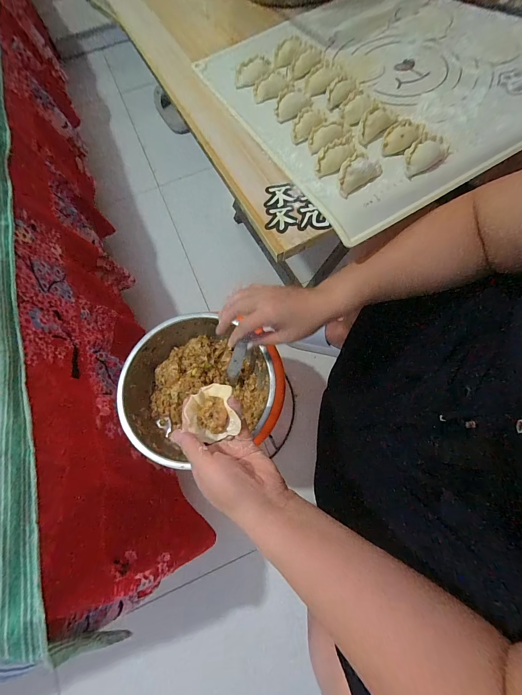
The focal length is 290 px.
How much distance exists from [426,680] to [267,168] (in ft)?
1.592

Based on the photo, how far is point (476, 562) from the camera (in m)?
0.296

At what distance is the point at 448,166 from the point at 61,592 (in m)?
0.690

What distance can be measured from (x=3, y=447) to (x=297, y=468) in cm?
59.9

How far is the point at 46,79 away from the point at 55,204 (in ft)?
2.250

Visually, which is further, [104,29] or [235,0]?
[104,29]

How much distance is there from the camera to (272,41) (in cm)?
47.7

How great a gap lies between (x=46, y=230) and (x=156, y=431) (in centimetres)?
45.9

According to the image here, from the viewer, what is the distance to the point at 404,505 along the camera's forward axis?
1.272 feet

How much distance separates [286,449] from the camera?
757 mm

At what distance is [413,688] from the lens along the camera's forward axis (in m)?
0.189

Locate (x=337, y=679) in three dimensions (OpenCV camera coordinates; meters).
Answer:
(0.066, 0.286, 0.253)

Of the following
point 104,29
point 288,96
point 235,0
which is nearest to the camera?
point 288,96

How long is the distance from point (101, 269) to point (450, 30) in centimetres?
81.8

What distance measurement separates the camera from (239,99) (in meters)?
0.419

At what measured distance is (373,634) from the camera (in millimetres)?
206

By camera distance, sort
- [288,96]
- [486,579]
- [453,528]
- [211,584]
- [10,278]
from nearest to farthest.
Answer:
1. [486,579]
2. [453,528]
3. [288,96]
4. [10,278]
5. [211,584]

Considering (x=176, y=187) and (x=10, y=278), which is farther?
(x=176, y=187)

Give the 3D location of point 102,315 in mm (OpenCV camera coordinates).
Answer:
(-342, -69, 632)

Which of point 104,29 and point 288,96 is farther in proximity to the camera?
point 104,29

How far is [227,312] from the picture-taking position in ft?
1.222

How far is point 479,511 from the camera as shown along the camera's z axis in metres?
0.326

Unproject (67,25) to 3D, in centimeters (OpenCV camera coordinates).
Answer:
(-91.0, -151.4, 137.9)
